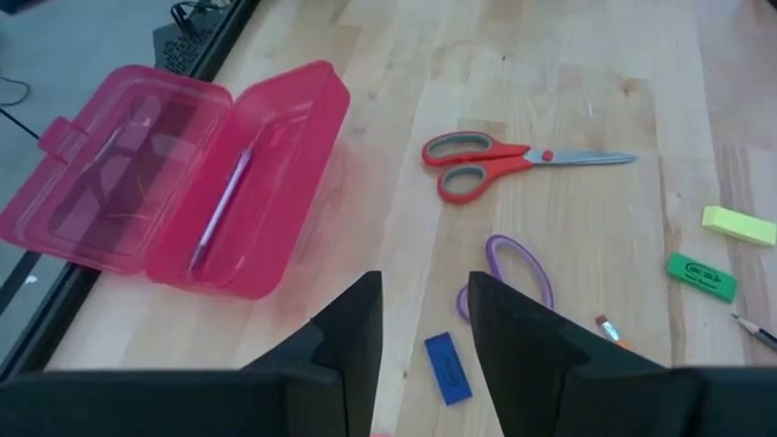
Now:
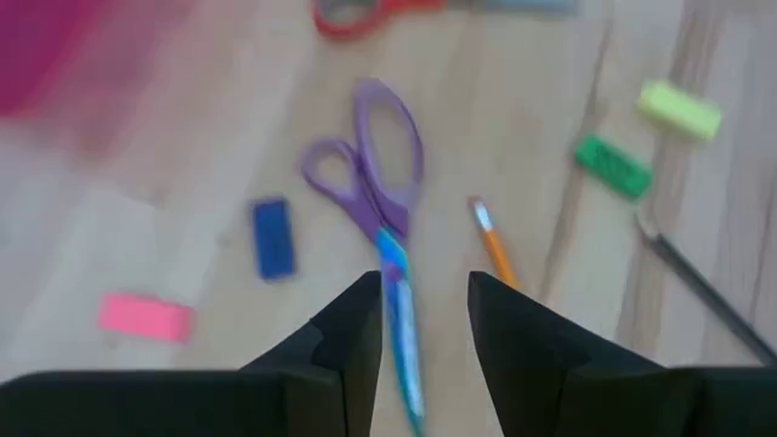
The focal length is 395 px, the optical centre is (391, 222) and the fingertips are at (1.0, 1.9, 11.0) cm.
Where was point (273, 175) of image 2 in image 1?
[435, 315]
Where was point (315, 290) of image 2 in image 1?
[487, 407]
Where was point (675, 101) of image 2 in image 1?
[734, 220]
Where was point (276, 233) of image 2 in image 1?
[449, 362]
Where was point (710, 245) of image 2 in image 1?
out of view
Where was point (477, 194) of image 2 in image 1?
[602, 314]
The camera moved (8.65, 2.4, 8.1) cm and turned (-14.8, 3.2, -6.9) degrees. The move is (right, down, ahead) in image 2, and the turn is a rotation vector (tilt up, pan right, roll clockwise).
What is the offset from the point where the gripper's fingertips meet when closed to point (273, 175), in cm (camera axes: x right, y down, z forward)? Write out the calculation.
In image 1: (435, 315)
Lens distortion: small
Corrected for the turn = (435, 315) rotated by (14.8, -3.2, 6.9) degrees = (407, 214)
Parallax in x = 407 − 273 = 134 px
Pixels from centre = 407 − 391 = 16 px
Depth = (focal length × move right − pixels from centre × move ahead) ÷ parallax = (395 × 8.65 − 16 × 8.1) ÷ 134 = (3416.75 − 129.6) ÷ 134 = 3287.15 ÷ 134 = 24.5 cm
Right of the camera = (x − centre x) × depth ÷ focal length = (273 − 391) × 24.5 ÷ 395 = -7.3 cm
Down from the camera = (y − centre y) × depth ÷ focal length = (175 − 222) × 24.5 ÷ 395 = -2.9 cm
From the fingertips = (right, down, depth) − fingertips = (-7.3, -2.9, 24.5) − (1.0, 1.9, 11.0) = (-8.3, -4.8, 13.5) cm
Between the fingers? no
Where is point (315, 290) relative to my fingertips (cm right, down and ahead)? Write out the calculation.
In image 1: (487, 407)
Lens distortion: small
Corrected for the turn = (487, 407) rotated by (14.8, -3.2, 6.9) degrees = (442, 300)
Parallax in x = 442 − 315 = 127 px
Pixels from centre = 442 − 391 = 51 px
Depth = (focal length × move right − pixels from centre × move ahead) ÷ parallax = (395 × 8.65 − 51 × 8.1) ÷ 127 = (3416.75 − 413.1) ÷ 127 = 3003.65 ÷ 127 = 23.7 cm
Right of the camera = (x − centre x) × depth ÷ focal length = (315 − 391) × 23.7 ÷ 395 = -4.6 cm
Down from the camera = (y − centre y) × depth ÷ focal length = (290 − 222) × 23.7 ÷ 395 = 4.1 cm
From the fingertips = (right, down, depth) − fingertips = (-4.6, 4.1, 23.7) − (1.0, 1.9, 11.0) = (-5.6, 2.2, 12.7) cm
Between the fingers? no
